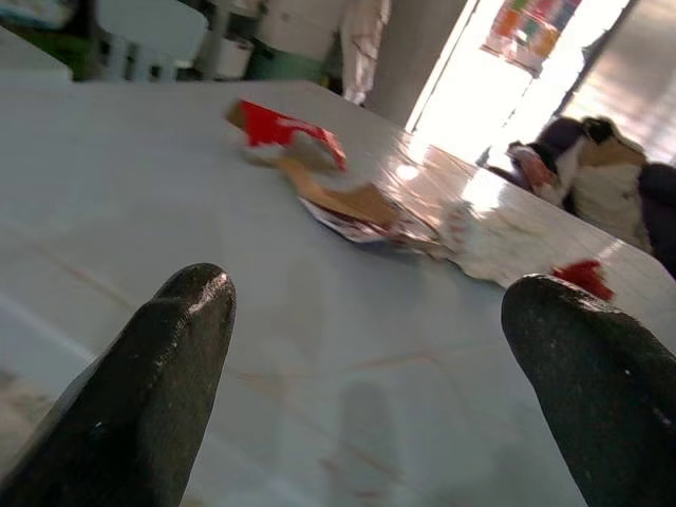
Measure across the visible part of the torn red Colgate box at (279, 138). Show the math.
Physical size ≈ 12.7 cm
Edges: (226, 119), (345, 162)
Apparent size = √((345 - 226)² + (162 - 119)²) = 127 px
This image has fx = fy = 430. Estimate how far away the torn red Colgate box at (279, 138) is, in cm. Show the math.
Depth = focal length · physical size / apparent size = 430 · 12.7 / 127 = 43.0 cm
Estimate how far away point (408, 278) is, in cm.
33.7
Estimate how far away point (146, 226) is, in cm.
26.0
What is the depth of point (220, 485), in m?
0.167
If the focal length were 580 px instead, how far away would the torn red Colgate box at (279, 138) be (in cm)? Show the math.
Depth = focal length · physical size / apparent size = 580 · 12.7 / 127 = 58.0 cm
